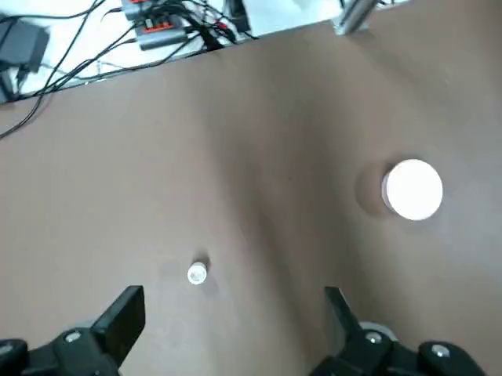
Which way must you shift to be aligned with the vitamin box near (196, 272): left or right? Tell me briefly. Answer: Left, judging by the image.
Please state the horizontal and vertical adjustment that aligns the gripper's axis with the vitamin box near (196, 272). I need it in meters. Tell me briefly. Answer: The gripper should go 0.099 meters left and 0.144 meters down.
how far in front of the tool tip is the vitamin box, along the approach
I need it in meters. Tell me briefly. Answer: 0.376 meters.
